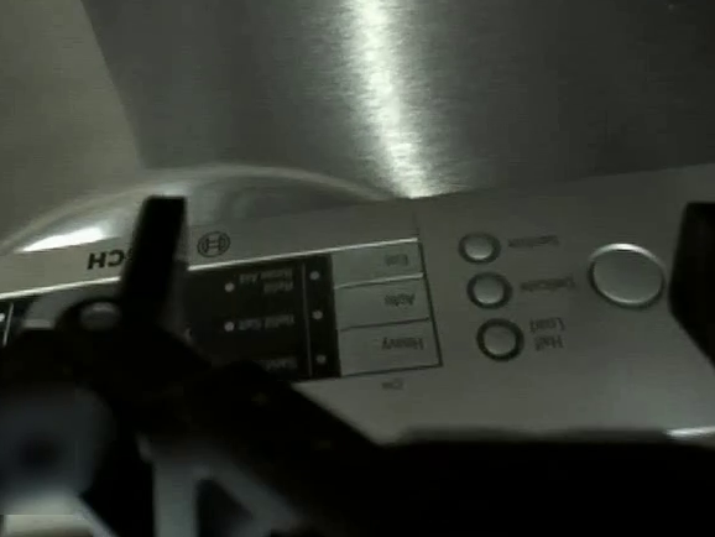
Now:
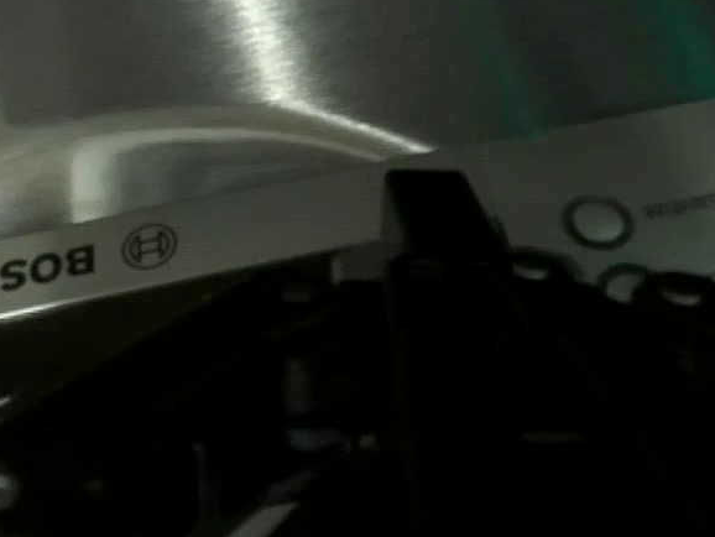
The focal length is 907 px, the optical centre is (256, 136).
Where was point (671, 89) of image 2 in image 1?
[567, 172]
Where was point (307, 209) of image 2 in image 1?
[308, 229]
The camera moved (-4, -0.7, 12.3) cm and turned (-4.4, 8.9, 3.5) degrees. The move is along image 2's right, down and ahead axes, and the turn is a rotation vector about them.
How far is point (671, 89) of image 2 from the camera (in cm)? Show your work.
Same point in image 1: (567, 172)
Lens distortion: small
Corrected for the turn = (567, 172) rotated by (4.4, -8.9, -3.5) degrees = (416, 88)
Disparity in x = 416 - 671 = -255 px
Pixels from centre = 416 - 256 = 160 px
Depth = (focal length * move right - pixels from centre * move ahead) / disparity = (907 * (-4) - 160 * 12.3) / (-255) = (-3628 - 1968) / (-255) = -5596 / (-255) = 21.9 cm
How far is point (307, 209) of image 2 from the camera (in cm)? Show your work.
Same point in image 1: (308, 229)
Lens distortion: small
Corrected for the turn = (308, 229) rotated by (4.4, -8.9, -3.5) degrees = (170, 160)
Disparity in x = 170 - 307 = -137 px
Pixels from centre = 170 - 256 = -86 px
Depth = (focal length * move right - pixels from centre * move ahead) / disparity = (907 * (-4) - (-86) * 12.3) / (-137) = (-3628 - (-1057.8)) / (-137) = -2570.2 / (-137) = 18.8 cm
